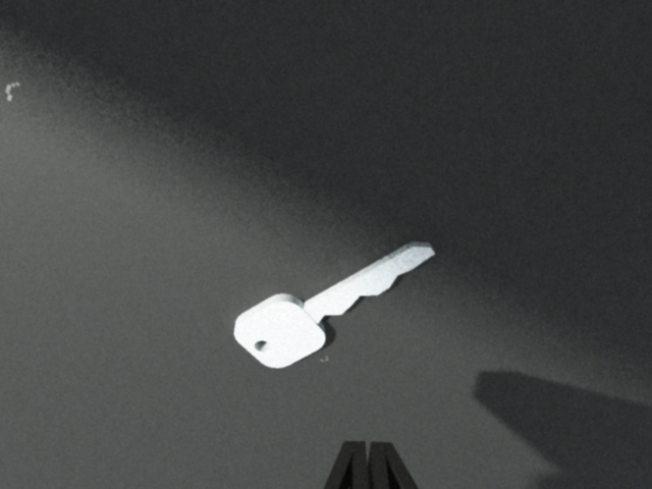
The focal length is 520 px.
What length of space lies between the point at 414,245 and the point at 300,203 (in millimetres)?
27

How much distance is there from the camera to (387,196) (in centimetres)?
11.0

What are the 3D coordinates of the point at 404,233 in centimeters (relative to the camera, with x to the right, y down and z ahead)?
(1.8, -0.2, 11.5)

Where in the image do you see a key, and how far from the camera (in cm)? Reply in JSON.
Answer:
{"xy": [301, 320], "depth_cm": 12.5}

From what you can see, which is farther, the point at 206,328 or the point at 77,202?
the point at 206,328

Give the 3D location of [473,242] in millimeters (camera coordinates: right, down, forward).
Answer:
(33, 0, 118)

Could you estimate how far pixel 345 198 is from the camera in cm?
11.0

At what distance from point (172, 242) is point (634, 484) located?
0.174 metres

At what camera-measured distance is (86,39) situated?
3.53 inches

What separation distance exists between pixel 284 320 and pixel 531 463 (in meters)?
0.102

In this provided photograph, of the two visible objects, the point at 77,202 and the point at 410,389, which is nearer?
the point at 77,202

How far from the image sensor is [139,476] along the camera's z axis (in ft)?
0.533

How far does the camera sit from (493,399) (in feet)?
0.489

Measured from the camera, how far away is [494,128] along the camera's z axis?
0.102m

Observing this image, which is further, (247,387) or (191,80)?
(247,387)

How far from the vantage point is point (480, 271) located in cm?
12.2

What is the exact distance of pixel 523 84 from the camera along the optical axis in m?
0.097

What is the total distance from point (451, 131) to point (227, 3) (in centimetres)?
4.8
